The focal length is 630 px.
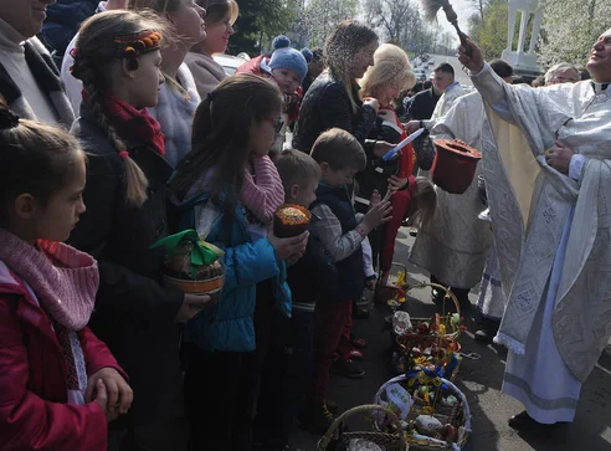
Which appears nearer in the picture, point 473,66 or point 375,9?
point 473,66

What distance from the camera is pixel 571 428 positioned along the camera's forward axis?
13.0ft

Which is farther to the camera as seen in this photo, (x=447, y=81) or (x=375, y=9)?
(x=375, y=9)

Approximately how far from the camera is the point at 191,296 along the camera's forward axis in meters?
2.03

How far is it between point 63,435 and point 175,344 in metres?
0.74

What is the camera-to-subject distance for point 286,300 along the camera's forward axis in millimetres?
2708

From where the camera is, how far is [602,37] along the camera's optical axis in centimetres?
393

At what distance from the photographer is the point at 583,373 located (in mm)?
3774

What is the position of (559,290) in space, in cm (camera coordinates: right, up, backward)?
(150, -38, -376)

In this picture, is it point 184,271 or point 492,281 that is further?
point 492,281

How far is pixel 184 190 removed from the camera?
7.80 ft

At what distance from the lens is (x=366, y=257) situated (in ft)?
13.3

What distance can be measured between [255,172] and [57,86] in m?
0.80

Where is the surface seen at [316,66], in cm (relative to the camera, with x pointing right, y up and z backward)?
(13, 189, -750)

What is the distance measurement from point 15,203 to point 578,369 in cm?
336

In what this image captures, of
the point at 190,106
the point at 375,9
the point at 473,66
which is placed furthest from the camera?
the point at 375,9

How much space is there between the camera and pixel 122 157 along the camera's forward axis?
1.92 meters

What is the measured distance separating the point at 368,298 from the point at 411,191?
38.9 inches

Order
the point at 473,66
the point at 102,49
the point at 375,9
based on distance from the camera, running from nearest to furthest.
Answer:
the point at 102,49 → the point at 473,66 → the point at 375,9

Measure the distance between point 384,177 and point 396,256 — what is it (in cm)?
279

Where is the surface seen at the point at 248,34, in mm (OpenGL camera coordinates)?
(-2175, 7367, -24213)

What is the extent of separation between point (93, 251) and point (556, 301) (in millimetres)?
2819

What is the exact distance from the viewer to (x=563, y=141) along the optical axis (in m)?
3.92
